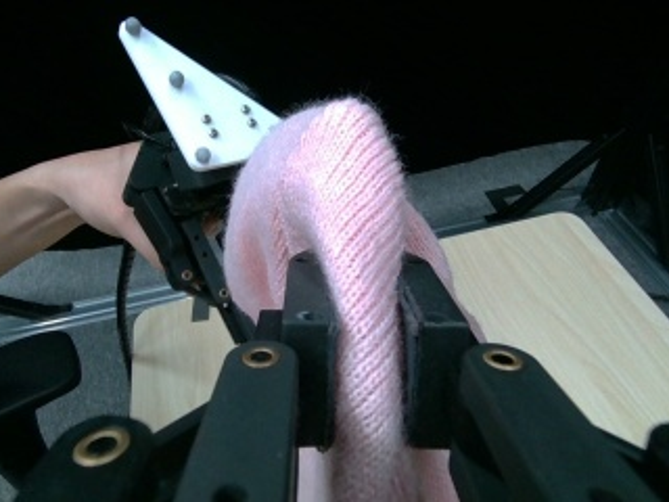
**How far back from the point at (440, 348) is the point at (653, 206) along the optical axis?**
around 1.269 metres

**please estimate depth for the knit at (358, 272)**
around 0.082 metres

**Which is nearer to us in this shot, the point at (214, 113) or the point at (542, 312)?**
the point at (214, 113)

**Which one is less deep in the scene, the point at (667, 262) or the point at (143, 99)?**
the point at (143, 99)

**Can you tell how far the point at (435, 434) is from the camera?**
around 0.080 metres

